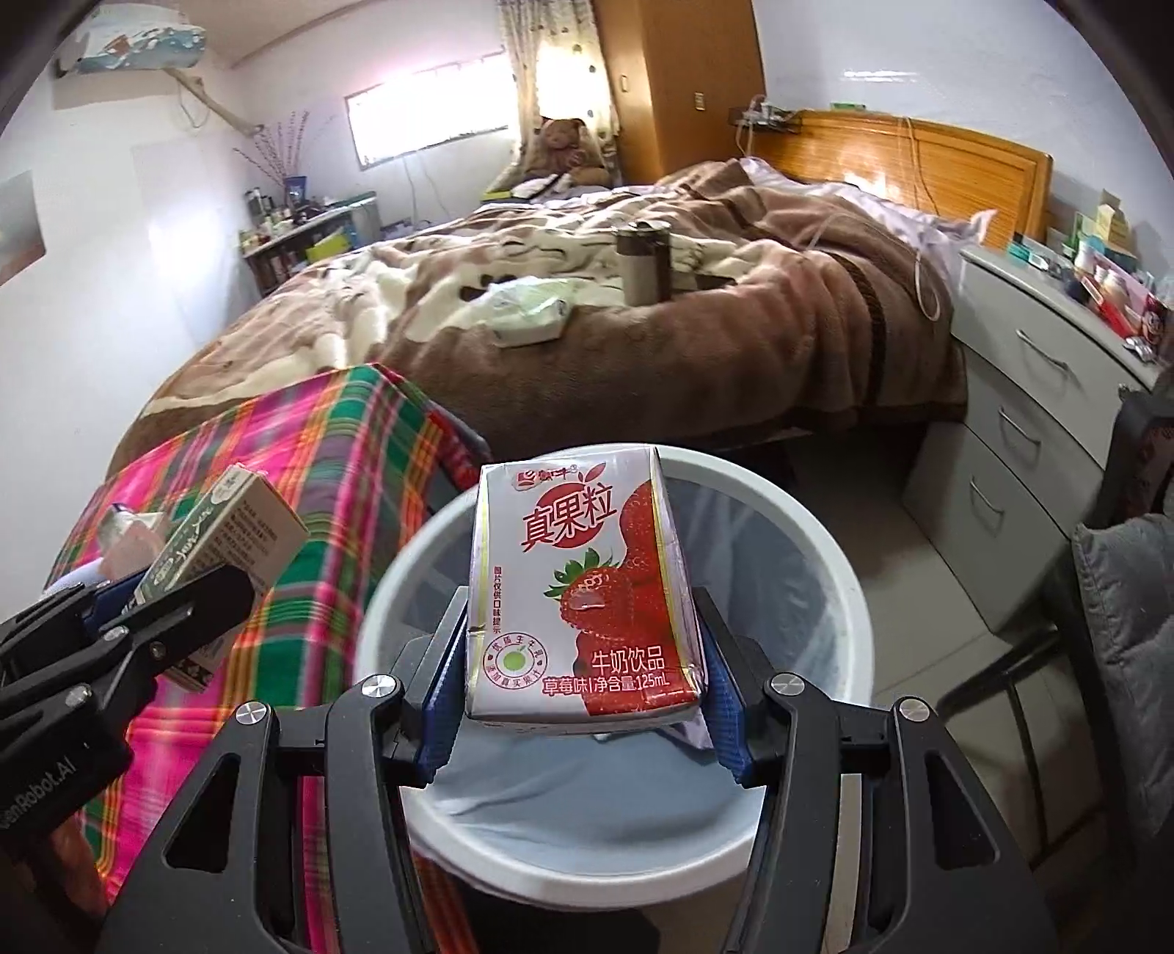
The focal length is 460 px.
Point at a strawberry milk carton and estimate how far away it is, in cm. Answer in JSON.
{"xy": [585, 637], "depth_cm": 9.5}
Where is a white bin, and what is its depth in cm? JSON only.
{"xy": [670, 842], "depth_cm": 14.4}
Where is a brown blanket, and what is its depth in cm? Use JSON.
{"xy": [821, 336], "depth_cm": 54.3}
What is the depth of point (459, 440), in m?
0.529
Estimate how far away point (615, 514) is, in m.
0.112
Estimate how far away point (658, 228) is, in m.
0.558
